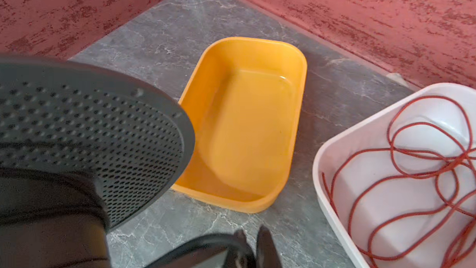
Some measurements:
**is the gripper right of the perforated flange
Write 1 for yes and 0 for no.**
1

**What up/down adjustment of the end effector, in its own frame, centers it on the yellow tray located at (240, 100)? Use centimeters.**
Down: 11.3 centimetres.

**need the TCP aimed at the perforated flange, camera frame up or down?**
Up.

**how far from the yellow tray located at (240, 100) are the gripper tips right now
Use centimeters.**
34.2 centimetres.

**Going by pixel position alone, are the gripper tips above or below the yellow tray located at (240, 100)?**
Below.

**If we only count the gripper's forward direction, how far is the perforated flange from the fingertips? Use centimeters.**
1.3 centimetres.

